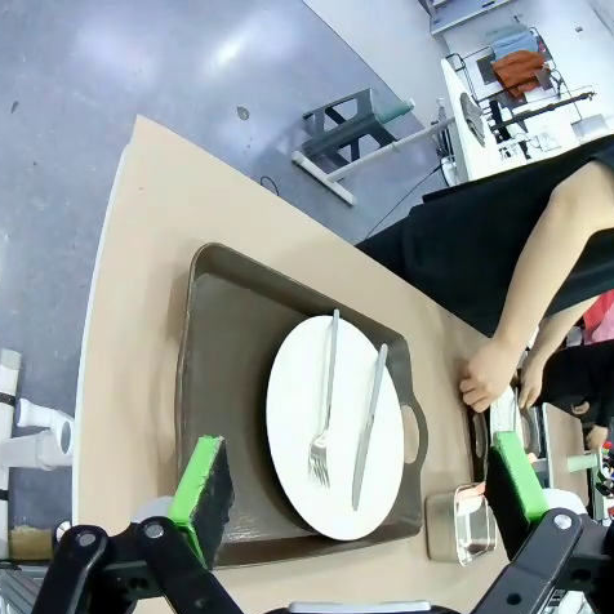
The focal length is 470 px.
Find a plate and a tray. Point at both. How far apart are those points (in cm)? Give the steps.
Plate: at (299, 366), depth ≈ 48.8 cm
Tray: at (245, 306), depth ≈ 47.0 cm
Offset in the image plane ≈ 8.3 cm
Depth offset = 48.8 - 47.0 = 1.8 cm
Straight-line distance = sqrt(offset in the image plane^2 + depth offset^2) = sqrt(8.3^2 + 1.8^2) = 8.5 cm
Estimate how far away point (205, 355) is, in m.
0.410
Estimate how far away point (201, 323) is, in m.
0.416
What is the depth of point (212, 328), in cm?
42.5
